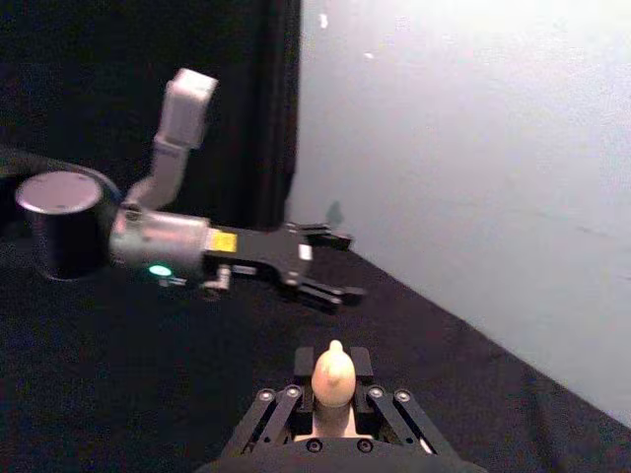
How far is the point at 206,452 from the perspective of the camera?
29.9cm

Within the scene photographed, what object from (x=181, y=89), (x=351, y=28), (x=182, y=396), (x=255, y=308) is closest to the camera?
(x=181, y=89)

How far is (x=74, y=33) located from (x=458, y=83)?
2.380 feet

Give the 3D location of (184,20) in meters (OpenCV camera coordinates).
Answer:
(-0.277, -0.466, 0.828)

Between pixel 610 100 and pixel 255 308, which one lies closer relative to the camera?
pixel 610 100

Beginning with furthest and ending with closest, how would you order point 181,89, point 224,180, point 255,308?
point 224,180 → point 255,308 → point 181,89

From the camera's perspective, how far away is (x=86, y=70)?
77.8 centimetres

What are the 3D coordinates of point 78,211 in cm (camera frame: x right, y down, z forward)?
(-18.4, -2.0, 30.2)

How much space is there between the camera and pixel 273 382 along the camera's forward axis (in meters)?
0.39

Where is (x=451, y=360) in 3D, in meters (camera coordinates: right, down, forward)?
(0.162, 0.146, 0.456)

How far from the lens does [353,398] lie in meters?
0.14

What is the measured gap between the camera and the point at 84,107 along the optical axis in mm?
798

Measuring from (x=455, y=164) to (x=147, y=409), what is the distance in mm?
484

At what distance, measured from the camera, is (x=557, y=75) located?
42.6cm

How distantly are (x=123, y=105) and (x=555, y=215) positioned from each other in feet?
2.71

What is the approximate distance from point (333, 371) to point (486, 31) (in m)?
0.53

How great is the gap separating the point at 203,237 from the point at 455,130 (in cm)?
39.5

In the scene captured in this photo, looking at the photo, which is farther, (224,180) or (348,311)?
(224,180)

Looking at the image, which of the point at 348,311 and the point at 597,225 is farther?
the point at 348,311

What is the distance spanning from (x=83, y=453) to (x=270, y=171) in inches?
29.85

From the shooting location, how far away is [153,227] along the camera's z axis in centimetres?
33.1

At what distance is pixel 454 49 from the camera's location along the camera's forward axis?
1.783 ft

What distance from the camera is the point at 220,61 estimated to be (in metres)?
0.89
